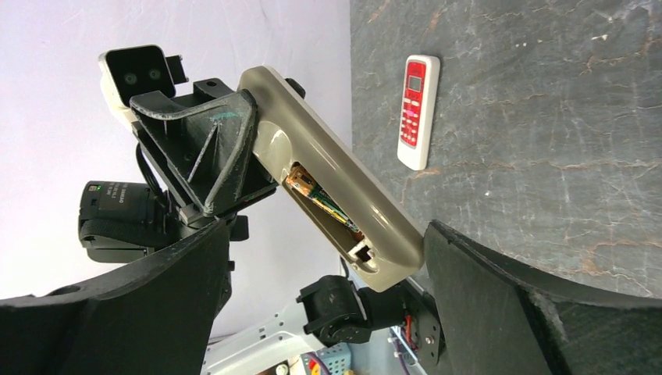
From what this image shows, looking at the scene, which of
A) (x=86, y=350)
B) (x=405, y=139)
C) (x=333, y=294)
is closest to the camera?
(x=86, y=350)

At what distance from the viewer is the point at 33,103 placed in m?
0.563

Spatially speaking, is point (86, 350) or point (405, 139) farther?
point (405, 139)

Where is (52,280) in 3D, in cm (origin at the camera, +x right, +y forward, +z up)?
(-53.0, 64.1, -17.5)

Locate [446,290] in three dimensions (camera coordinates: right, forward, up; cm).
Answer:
(4.2, 12.0, -3.6)

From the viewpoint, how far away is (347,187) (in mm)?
156

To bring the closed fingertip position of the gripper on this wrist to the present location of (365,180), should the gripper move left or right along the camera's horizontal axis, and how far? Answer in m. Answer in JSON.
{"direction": "right", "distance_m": 0.018}

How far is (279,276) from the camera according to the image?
777 millimetres

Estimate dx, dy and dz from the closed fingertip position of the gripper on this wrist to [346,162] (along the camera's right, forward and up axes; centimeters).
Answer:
(1.0, 0.9, 2.9)

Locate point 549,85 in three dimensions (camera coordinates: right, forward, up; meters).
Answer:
(0.163, 0.247, 0.076)

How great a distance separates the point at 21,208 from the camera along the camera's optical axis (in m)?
0.598

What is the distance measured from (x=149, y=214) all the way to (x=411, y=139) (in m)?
0.292

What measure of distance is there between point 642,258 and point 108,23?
2.443 feet

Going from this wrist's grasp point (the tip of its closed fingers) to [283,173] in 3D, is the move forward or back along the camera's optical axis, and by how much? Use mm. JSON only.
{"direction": "forward", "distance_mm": 25}

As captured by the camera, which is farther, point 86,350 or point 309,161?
point 309,161

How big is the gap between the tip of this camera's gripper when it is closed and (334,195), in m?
0.017

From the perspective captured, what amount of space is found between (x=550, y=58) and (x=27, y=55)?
0.729 metres

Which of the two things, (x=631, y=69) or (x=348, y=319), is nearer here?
(x=631, y=69)

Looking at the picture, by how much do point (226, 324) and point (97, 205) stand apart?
1.932ft

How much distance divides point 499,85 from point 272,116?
0.223 metres

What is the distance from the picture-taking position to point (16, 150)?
1.882ft

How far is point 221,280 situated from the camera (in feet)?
0.452

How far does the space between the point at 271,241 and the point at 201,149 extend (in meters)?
0.560

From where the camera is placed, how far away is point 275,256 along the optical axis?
2.498 ft

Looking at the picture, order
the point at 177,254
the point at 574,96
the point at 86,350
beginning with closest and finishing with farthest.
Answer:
the point at 86,350, the point at 177,254, the point at 574,96

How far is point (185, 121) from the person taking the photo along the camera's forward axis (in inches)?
8.28

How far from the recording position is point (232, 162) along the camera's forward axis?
17.9 cm
